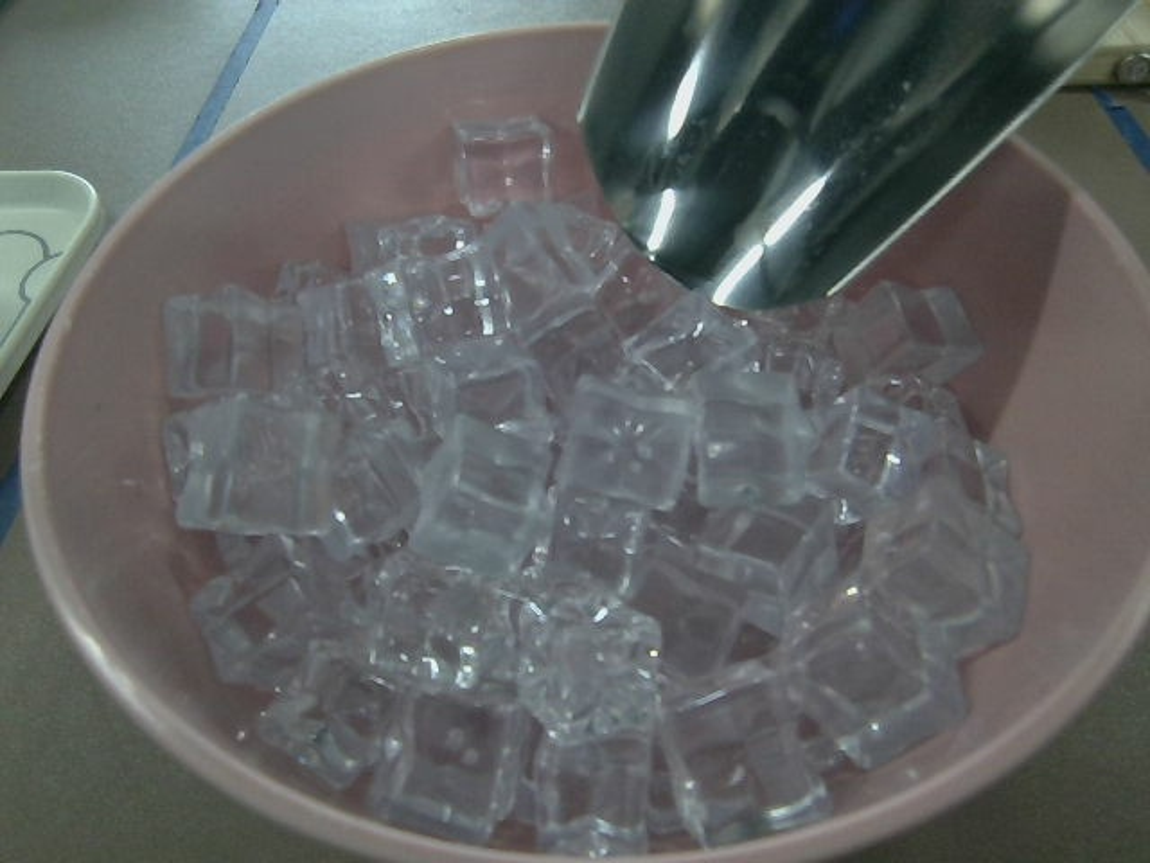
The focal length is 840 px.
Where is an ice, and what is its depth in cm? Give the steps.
Pixel: (500, 153)
Edges: (456, 170), (551, 162)
Span in the image = √((551 − 456)² + (170 − 162)²) = 95 px
Real span ≈ 2.6 cm
Depth = focal length × real span / span in the image = 840 × 2.6 / 95 = 23.0 cm
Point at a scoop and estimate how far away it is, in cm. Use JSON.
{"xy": [768, 139], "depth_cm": 15.8}
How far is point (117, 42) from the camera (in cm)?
42.9
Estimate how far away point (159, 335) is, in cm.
17.5
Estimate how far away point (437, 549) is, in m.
0.16
